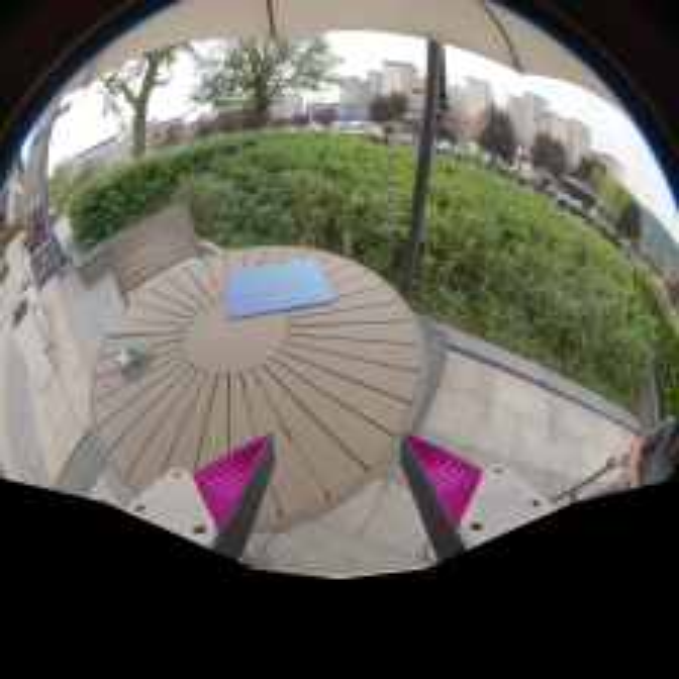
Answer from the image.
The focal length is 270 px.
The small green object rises 2.9 cm from the table.
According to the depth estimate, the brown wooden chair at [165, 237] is 99.3 cm from the camera.
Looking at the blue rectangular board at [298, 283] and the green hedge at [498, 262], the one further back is the green hedge.
